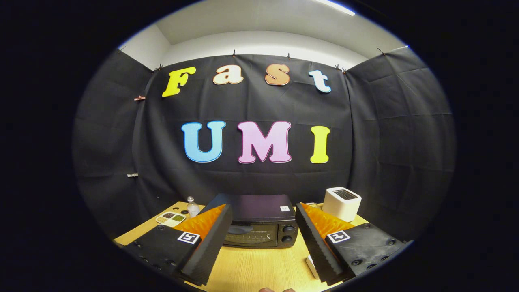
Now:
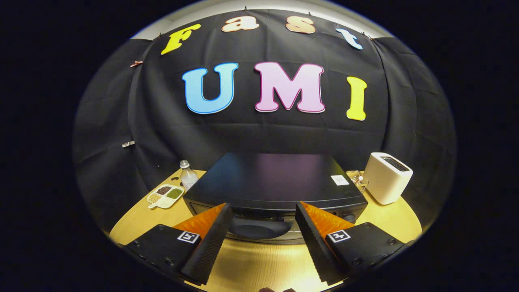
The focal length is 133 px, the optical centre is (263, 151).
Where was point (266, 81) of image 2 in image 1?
[246, 139]
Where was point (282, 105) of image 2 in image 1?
[258, 158]
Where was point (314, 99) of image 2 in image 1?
[282, 152]
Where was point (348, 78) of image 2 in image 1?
[313, 128]
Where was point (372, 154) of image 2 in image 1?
[327, 190]
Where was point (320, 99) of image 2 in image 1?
[287, 152]
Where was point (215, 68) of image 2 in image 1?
[208, 124]
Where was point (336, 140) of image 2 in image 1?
[302, 181]
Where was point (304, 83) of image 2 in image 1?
[275, 139]
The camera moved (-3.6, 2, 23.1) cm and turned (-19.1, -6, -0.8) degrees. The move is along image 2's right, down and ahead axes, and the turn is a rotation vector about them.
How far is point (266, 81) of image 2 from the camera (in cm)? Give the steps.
Same point in image 1: (246, 139)
Lens distortion: too large to triangulate
Estimated depth ~ 58.3 cm
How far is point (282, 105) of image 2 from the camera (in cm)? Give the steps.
Same point in image 1: (258, 158)
Lens distortion: too large to triangulate
Estimated depth ~ 62.6 cm
